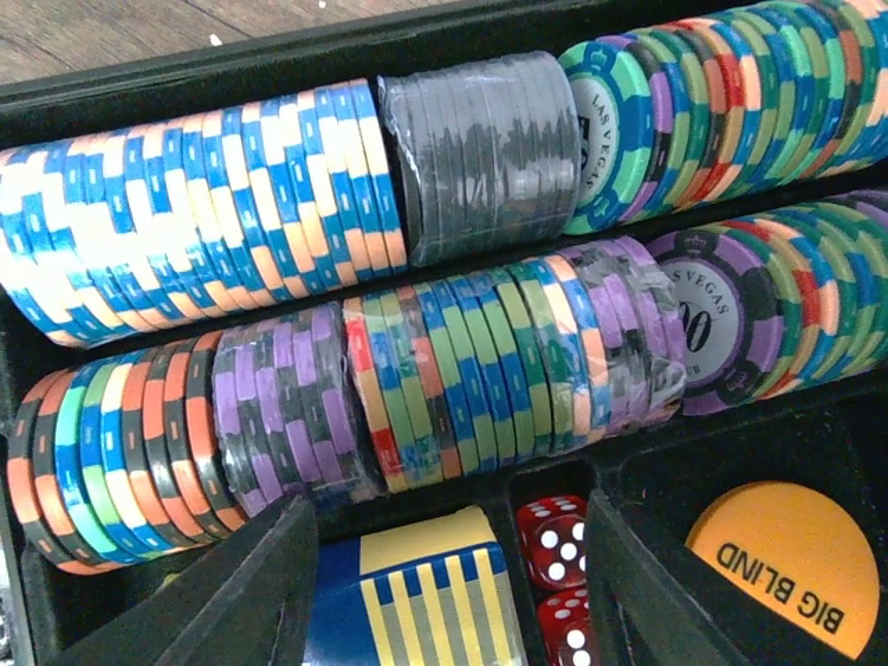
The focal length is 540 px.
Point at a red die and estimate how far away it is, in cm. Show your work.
Location: (552, 521)
Edge pixels: (551, 497), (551, 588)
Size in pixels = 588 − 497 = 91 px
Actual size ≈ 1.9 cm
Distance = focal length × actual size / size in pixels = 540 × 1.9 / 91 = 11.3 cm
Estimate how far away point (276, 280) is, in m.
0.10
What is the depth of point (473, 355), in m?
0.09
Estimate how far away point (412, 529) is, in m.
0.10
